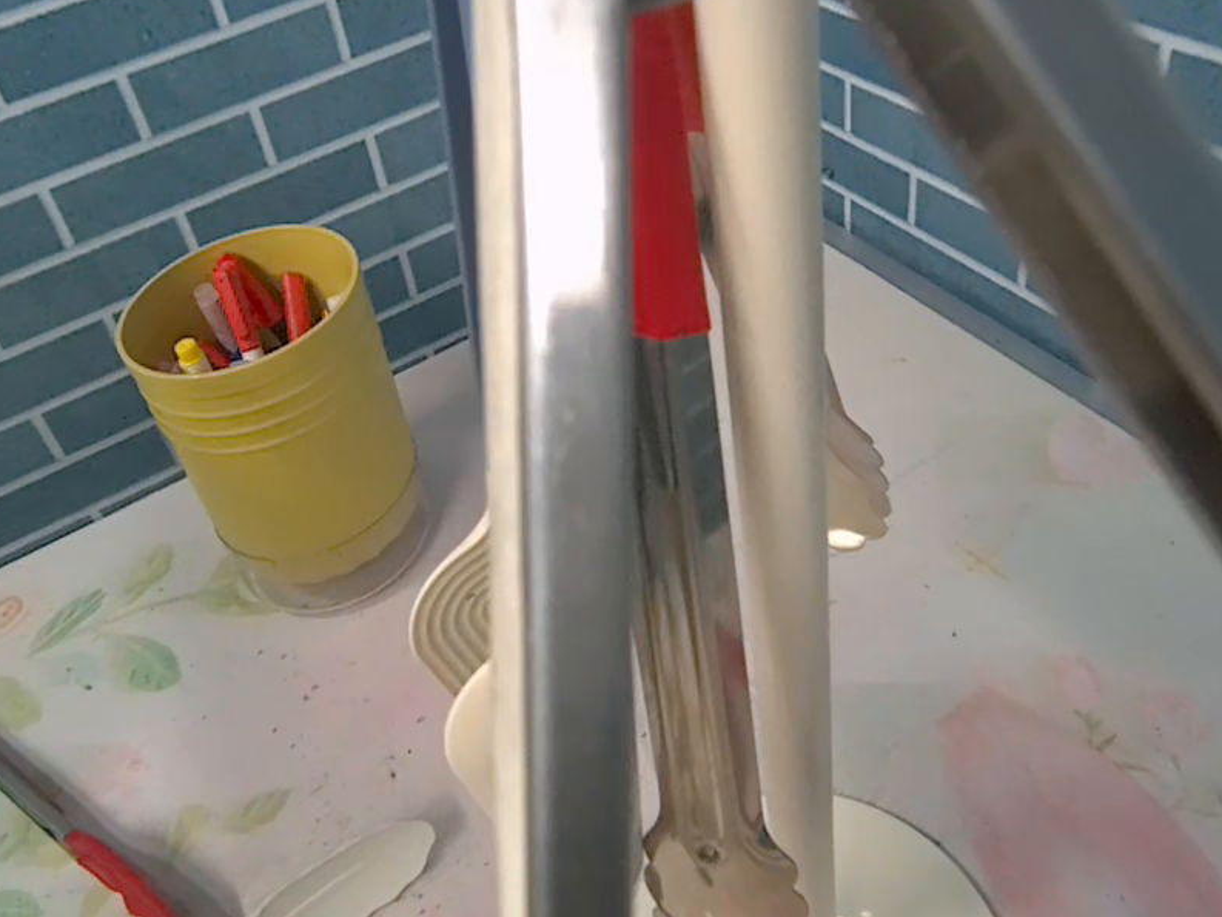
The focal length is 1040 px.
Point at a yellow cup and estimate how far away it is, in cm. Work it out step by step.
Position in the image: (292, 430)
Endpoints: (178, 460), (395, 384)
Apparent span = sqrt((395 - 178)^2 + (460 - 384)^2) = 230 px
Actual span: about 10.6 cm
Depth = focal length * actual span / apparent span = 1040 * 10.6 / 230 = 47.9 cm
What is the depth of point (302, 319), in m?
0.53
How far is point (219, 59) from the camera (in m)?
0.60
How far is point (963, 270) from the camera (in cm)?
66.7
